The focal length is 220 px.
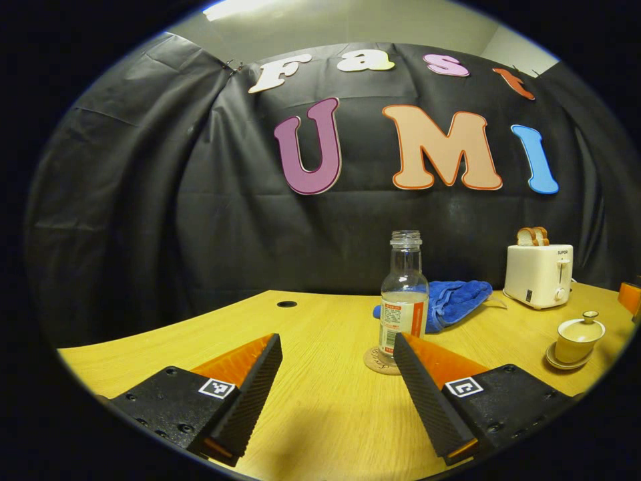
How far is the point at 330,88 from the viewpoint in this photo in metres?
0.576

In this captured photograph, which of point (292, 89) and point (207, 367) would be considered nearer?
point (207, 367)

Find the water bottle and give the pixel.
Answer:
[403,304]

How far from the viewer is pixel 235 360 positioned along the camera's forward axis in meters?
0.101

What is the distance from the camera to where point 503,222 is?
0.435 meters

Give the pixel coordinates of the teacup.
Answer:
(579, 333)

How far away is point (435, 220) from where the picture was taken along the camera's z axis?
504 millimetres

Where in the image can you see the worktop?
(324, 421)

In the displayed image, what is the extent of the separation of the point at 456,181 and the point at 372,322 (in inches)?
18.37

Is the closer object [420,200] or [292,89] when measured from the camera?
[420,200]

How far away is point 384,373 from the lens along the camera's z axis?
0.207m

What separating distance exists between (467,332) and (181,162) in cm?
97.5

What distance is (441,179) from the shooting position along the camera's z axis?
1.612ft

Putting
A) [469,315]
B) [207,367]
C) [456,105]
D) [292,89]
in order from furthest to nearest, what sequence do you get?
[292,89] > [456,105] > [469,315] > [207,367]

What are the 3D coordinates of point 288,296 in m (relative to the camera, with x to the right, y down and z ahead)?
(-0.098, 0.187, 0.610)

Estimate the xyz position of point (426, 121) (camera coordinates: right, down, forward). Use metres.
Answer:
(0.305, -0.408, 0.488)

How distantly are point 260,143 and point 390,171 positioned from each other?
1.480ft

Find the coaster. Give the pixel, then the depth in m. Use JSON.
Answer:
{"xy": [375, 362], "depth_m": 0.234}

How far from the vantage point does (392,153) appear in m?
0.528

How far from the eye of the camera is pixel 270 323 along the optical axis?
1.329 ft

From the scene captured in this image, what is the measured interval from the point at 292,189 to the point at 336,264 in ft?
0.940
